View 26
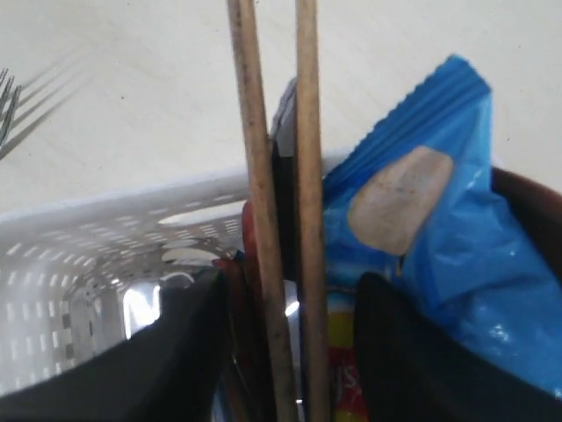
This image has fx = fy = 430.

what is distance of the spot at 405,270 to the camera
3.9 inches
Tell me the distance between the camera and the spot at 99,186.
7.6 inches
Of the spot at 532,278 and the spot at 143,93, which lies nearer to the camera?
the spot at 532,278
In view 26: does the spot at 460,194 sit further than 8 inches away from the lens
no
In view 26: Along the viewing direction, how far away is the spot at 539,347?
3.2 inches
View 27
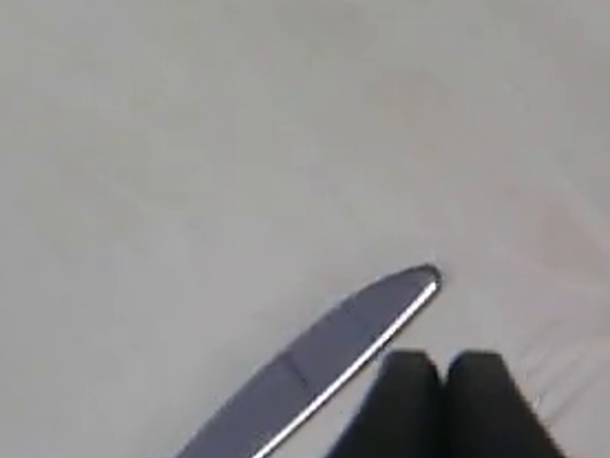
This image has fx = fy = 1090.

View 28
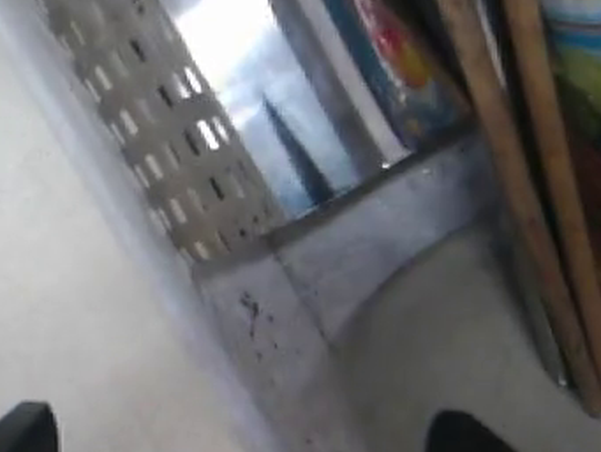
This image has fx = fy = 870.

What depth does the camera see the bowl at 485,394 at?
8.6 inches
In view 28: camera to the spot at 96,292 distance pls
8.2 inches
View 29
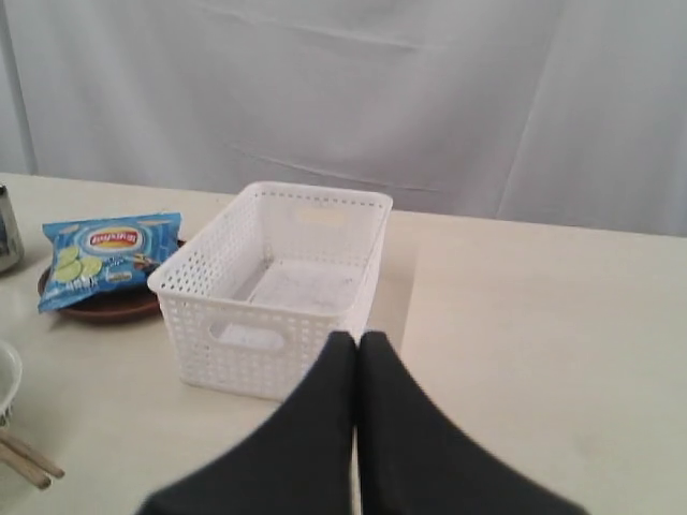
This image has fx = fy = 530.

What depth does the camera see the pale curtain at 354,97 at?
41.7 inches
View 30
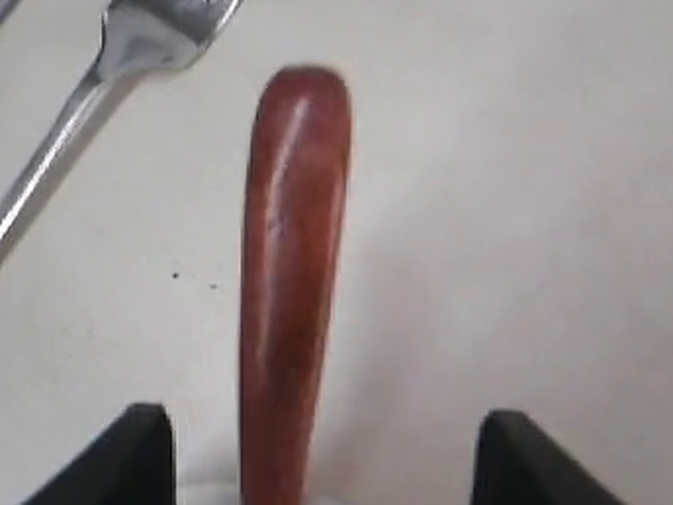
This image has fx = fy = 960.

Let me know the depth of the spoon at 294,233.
5.4 inches
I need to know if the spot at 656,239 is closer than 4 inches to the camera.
no
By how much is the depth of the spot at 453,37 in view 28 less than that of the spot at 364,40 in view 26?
1.9 inches
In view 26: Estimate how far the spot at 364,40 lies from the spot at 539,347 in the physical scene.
6.6 inches
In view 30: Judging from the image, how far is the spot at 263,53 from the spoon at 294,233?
3.8 inches
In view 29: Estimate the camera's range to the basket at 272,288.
20.6 inches
